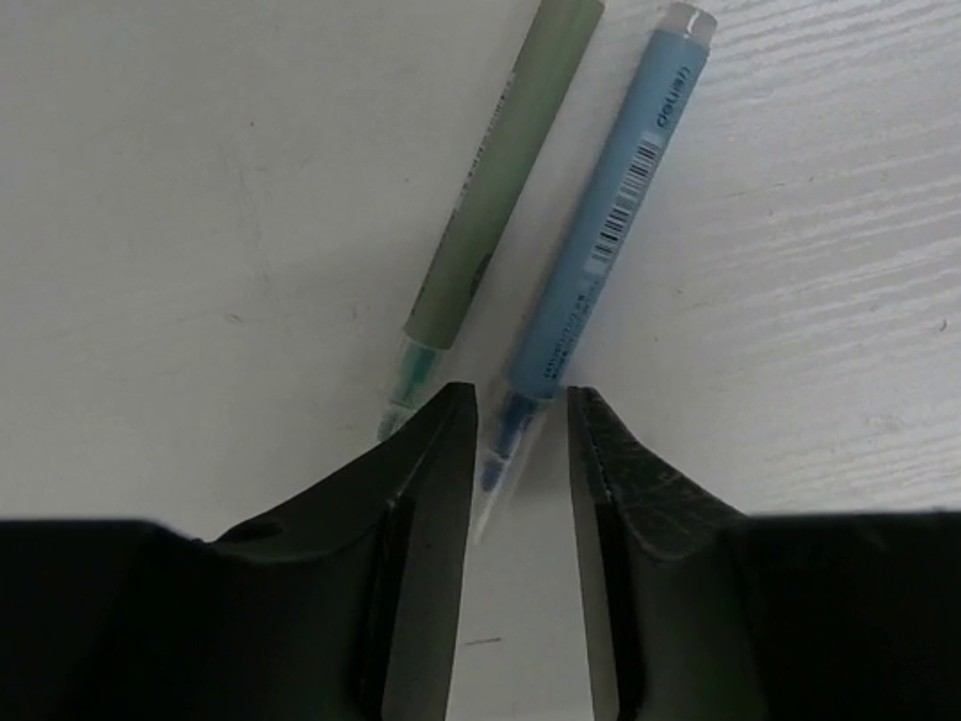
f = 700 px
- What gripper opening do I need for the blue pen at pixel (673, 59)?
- Roughly 0.011 meters.
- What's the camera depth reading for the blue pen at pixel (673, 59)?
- Roughly 0.130 meters.
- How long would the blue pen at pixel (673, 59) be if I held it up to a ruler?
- Roughly 0.114 meters.
